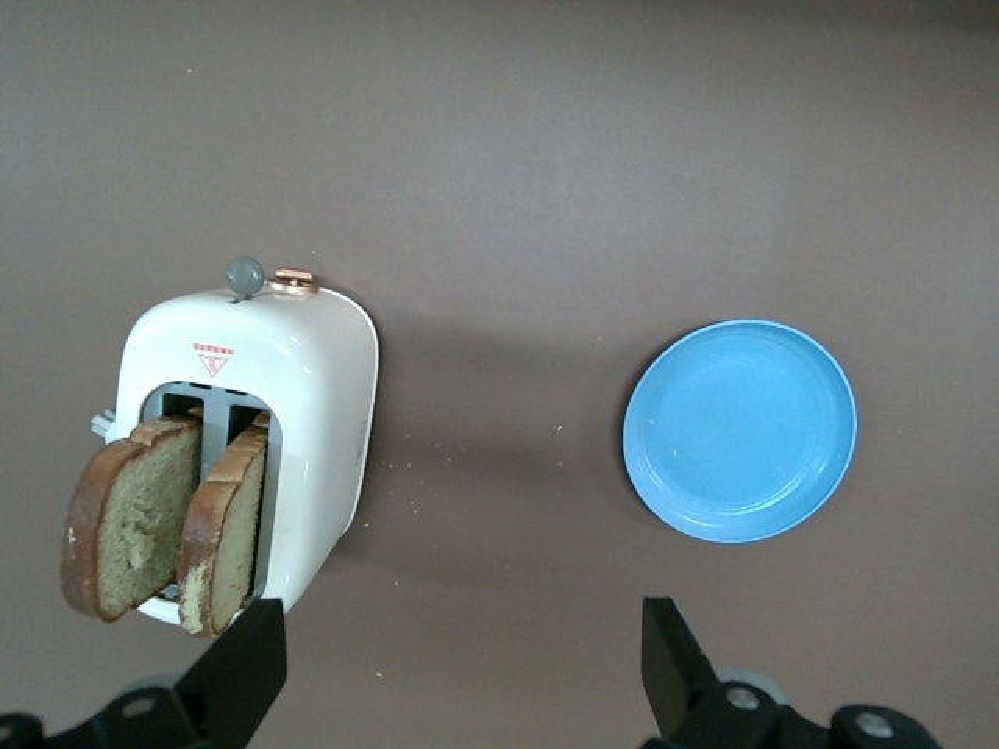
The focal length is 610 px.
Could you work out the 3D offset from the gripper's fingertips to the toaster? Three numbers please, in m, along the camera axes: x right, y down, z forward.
-0.122, -0.082, 0.196
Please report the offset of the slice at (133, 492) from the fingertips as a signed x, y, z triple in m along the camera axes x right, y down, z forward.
-0.193, -0.001, 0.164
